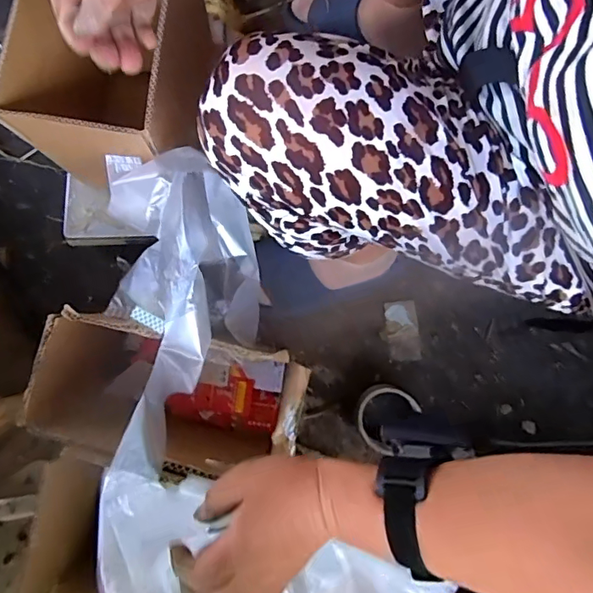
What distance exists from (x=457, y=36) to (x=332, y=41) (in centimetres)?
12.1

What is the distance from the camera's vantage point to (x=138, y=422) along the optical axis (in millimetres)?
490

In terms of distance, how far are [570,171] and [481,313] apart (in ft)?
1.695

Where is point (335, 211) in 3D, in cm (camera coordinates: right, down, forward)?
(2.9, -6.8, 37.8)

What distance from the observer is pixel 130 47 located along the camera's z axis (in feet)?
1.100

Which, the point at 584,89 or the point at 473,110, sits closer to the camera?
the point at 584,89

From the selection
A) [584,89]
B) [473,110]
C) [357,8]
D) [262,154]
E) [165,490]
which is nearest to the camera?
[584,89]

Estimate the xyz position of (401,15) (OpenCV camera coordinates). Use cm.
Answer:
(14.9, -40.0, 66.3)

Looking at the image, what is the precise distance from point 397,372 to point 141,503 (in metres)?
0.398

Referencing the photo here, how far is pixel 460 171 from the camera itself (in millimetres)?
361

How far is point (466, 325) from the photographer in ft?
2.525

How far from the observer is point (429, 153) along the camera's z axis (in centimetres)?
35.1

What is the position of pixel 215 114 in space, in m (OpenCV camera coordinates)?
(-0.058, -0.132, 0.336)

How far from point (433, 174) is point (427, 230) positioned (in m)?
0.048

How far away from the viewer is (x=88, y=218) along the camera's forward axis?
659 mm

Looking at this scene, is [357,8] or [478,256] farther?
[357,8]

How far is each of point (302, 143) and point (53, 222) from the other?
581 mm

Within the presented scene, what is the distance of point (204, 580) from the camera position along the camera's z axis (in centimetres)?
39.6

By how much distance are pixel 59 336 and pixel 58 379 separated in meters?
0.049

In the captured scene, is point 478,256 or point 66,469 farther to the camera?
point 66,469

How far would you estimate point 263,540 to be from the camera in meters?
0.393

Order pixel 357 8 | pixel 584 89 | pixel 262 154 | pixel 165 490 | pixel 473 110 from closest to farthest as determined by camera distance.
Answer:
pixel 584 89 < pixel 262 154 < pixel 473 110 < pixel 165 490 < pixel 357 8

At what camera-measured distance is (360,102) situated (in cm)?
32.9
